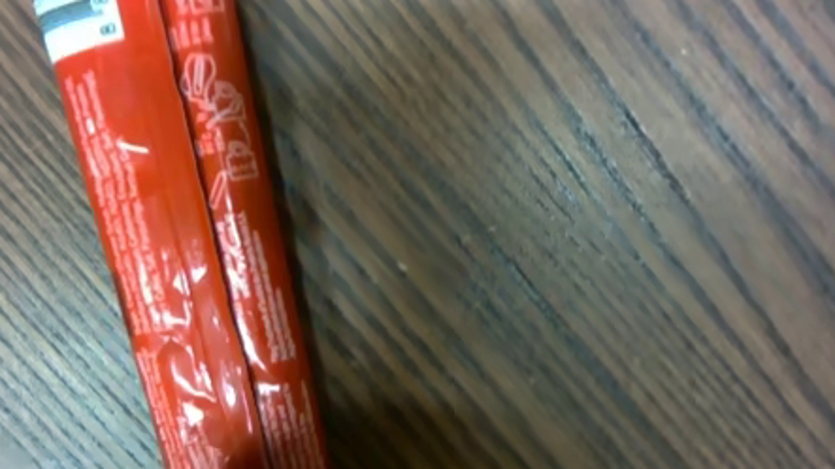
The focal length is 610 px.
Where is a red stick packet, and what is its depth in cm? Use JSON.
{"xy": [187, 219], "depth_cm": 8.8}
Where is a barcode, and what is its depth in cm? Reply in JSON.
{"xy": [65, 25], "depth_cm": 8.6}
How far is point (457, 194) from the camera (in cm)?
9.6
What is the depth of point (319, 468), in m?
0.10
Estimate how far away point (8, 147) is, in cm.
10.3
